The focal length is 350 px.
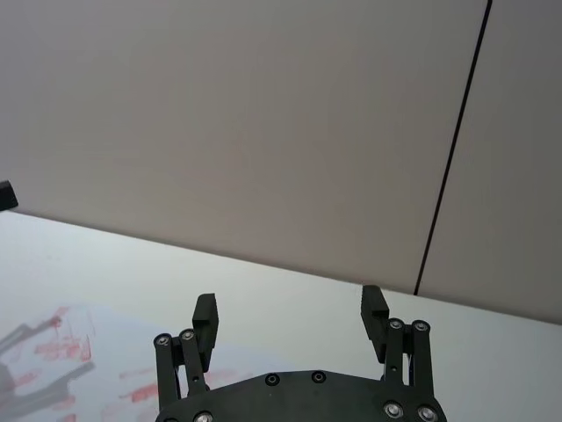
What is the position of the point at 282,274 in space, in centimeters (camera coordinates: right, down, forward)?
(-0.1, 9.4, 51.2)

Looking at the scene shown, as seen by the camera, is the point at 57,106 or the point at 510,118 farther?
the point at 57,106

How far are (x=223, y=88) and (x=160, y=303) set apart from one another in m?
0.302

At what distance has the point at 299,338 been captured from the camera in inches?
16.96

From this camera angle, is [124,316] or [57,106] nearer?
[124,316]

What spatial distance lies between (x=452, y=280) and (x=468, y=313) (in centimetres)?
4.7

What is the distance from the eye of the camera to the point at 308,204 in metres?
0.498

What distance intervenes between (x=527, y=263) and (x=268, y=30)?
44.6cm

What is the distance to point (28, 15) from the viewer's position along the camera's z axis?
516 millimetres

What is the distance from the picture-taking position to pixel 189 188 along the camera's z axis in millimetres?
546

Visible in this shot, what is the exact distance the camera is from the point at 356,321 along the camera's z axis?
1.486 feet

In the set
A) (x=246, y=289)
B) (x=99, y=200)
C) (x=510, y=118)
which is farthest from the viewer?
(x=99, y=200)

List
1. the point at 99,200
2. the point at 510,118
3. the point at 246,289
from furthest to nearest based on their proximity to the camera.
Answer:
the point at 99,200 > the point at 246,289 > the point at 510,118

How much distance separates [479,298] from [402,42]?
350mm

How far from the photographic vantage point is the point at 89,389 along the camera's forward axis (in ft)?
1.135

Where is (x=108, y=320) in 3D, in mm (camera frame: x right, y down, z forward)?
(-213, 133, 418)

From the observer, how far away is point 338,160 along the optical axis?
0.465 metres

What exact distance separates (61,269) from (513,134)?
0.618 meters

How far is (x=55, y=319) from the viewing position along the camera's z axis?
415mm

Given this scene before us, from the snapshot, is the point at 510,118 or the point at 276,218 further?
the point at 276,218

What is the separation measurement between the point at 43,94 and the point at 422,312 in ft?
2.219

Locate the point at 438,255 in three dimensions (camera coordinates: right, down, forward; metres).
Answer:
(0.212, 0.060, 0.468)

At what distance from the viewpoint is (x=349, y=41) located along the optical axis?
0.415 meters
